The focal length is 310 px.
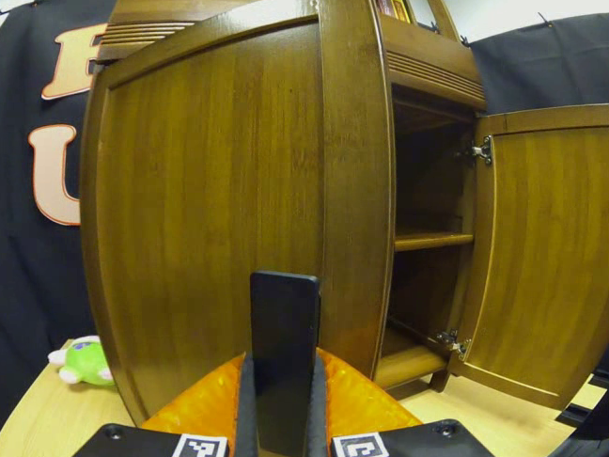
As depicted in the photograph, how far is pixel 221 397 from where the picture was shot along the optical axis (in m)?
0.09

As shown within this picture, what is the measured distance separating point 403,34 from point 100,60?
40.2 cm

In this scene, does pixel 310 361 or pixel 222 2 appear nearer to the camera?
pixel 310 361

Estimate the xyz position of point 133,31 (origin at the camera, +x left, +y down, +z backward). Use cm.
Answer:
(17.6, -24.0, -21.5)

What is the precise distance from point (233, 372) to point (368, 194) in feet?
0.35

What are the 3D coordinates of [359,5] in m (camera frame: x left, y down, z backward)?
(-0.033, -0.131, -0.114)

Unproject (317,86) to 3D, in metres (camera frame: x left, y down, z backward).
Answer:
(-0.008, -0.083, -0.138)

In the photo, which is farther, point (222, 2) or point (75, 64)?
point (75, 64)

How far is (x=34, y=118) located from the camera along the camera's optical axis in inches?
21.56

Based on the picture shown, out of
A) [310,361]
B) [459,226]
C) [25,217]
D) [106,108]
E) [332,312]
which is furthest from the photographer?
[25,217]

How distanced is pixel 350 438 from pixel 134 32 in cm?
38.9

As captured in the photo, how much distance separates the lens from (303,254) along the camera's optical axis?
0.15m

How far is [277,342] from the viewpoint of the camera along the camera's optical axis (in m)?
0.12

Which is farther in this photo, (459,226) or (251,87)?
(459,226)

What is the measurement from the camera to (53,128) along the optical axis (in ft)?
1.90

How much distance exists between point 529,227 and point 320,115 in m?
0.45

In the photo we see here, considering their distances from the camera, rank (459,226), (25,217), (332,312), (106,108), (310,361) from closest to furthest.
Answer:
(310,361) → (332,312) → (106,108) → (459,226) → (25,217)

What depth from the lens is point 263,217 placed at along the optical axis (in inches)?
6.18

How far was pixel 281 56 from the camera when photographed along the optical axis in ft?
0.47

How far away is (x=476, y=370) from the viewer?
420 millimetres

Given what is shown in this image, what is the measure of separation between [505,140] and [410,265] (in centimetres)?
35.7

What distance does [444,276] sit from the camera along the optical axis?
521 mm

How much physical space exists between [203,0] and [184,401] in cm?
40.5
